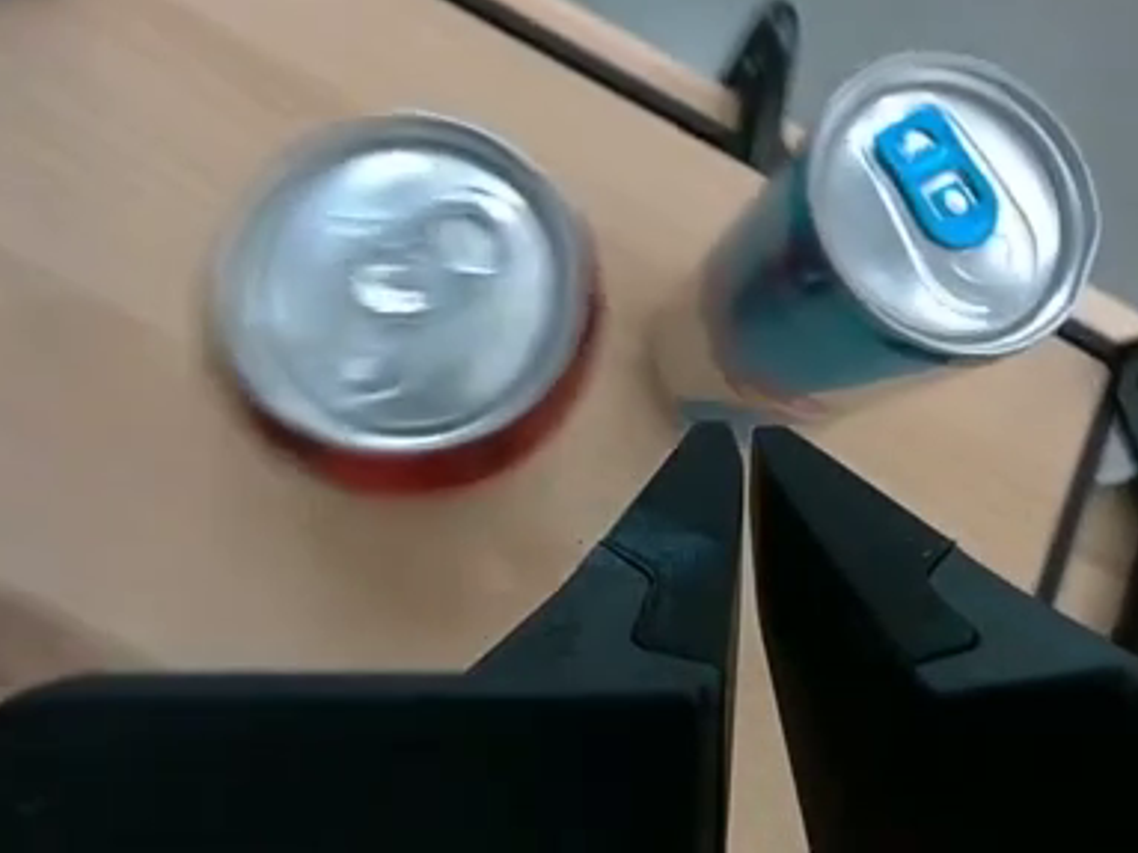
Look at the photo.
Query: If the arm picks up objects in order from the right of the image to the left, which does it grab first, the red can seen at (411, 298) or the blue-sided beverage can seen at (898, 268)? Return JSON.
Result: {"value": "the blue-sided beverage can"}
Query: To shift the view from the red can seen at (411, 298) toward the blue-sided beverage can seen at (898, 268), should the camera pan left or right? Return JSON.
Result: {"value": "right"}
